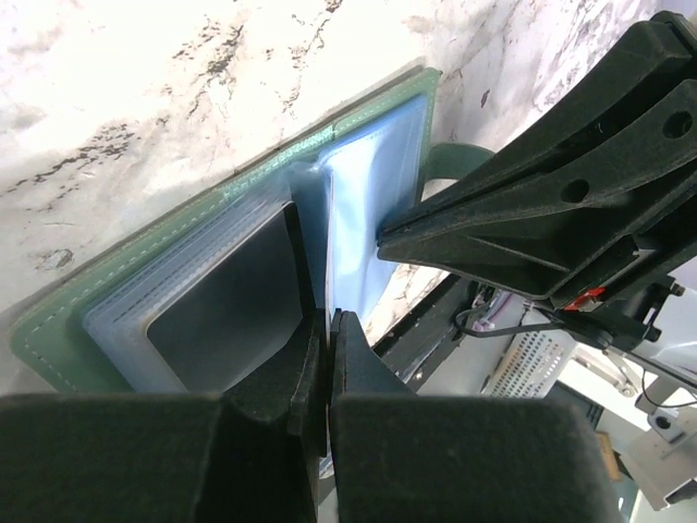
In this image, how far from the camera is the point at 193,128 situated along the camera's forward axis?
0.102 metres

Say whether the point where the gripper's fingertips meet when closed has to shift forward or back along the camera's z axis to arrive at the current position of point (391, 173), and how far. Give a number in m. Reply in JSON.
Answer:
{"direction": "forward", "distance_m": 0.024}

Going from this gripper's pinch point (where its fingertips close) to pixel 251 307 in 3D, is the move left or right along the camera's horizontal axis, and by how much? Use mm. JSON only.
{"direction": "left", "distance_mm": 24}

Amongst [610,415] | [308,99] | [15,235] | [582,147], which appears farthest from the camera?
[610,415]

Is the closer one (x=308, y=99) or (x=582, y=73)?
(x=308, y=99)

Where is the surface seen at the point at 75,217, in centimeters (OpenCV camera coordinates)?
(-5.9, -1.1, 9.0)

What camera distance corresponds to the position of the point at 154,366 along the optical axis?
0.106 metres

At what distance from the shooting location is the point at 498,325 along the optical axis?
1.967 feet

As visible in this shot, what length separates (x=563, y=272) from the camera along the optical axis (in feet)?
0.596

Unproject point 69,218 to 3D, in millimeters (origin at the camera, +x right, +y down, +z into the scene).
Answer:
(-60, -10, 89)

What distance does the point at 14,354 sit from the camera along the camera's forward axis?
0.087 meters

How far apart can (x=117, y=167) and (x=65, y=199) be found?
1.2cm

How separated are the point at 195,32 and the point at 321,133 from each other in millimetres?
51

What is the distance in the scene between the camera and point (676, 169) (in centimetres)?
13.3

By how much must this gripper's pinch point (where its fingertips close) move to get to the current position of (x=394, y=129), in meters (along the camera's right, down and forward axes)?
(0.023, -0.070, 0.009)

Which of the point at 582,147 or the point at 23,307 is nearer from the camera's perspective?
the point at 23,307

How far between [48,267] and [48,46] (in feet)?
0.144

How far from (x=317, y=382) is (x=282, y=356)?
17 millimetres

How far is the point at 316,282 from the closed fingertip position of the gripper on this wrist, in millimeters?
15

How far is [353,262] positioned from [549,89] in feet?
0.790

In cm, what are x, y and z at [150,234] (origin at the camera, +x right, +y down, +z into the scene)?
(-4.9, -0.8, 10.3)

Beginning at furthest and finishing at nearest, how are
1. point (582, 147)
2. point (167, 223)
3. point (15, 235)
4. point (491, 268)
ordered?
point (491, 268), point (582, 147), point (167, 223), point (15, 235)

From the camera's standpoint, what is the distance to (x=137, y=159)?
95mm

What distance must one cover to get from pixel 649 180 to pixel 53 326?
6.58 inches

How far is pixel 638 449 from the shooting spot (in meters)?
0.895

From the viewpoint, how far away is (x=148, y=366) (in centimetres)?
10.4

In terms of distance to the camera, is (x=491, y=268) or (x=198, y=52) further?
(x=491, y=268)
